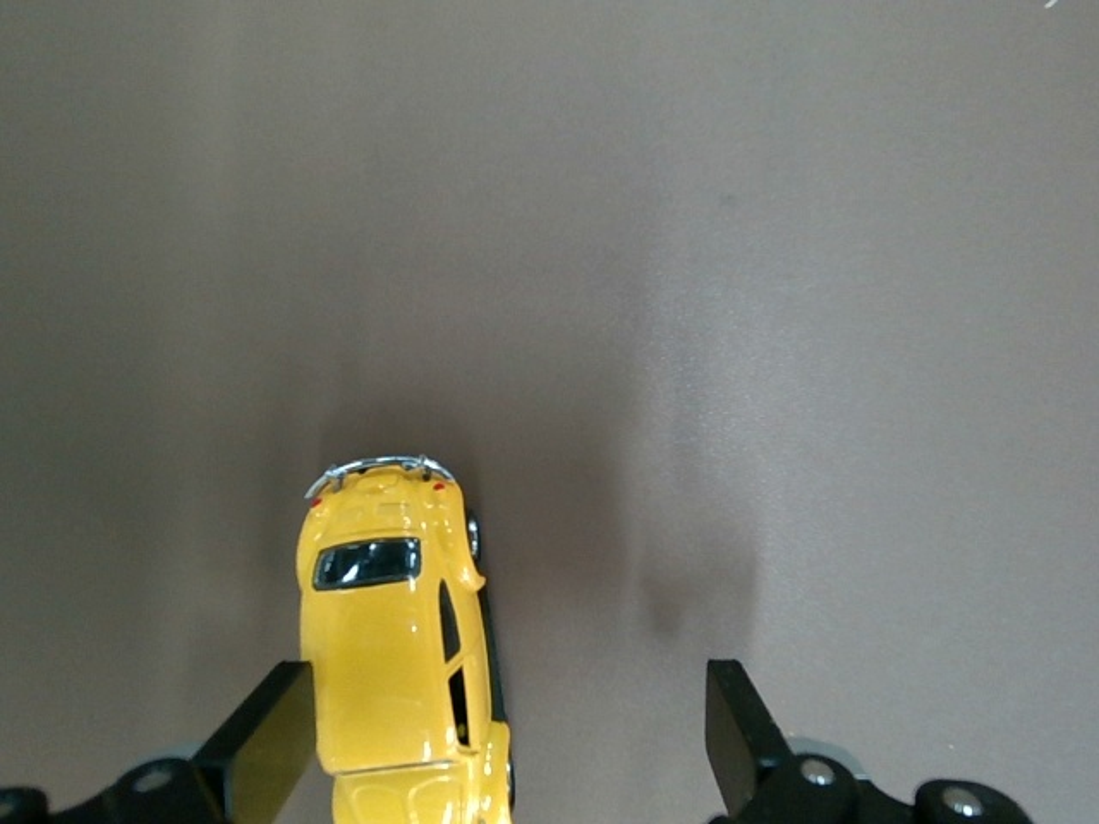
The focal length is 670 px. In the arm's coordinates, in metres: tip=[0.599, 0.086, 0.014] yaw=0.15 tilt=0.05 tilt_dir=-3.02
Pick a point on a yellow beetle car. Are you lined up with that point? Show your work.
Yellow beetle car: at (399, 644)
Going straight down, the gripper lands at: (520, 643)
Gap right in the image ≈ -0.024 m
Gap up in the image ≈ 0.014 m
Image right, in the arm's axes = (cos(yaw), sin(yaw)) = (cos(0.15), sin(0.15)) = (0.989, 0.149)
Image up, in the arm's axes = (-sin(yaw), cos(yaw)) = (-0.149, 0.989)
Move = gap right · image right + gap up · image up = -0.024 · (0.989, 0.149) + 0.014 · (-0.149, 0.989) = (-0.026, 0.010) m
New position = tip + move = (0.599, 0.086) + (-0.026, 0.010) = (0.573, 0.096) m
Distance to move = √((-0.026)² + 0.010²) = 0.028 m
Lined up (within 0.02 m)? 0.028 ≥ 0.02, so no
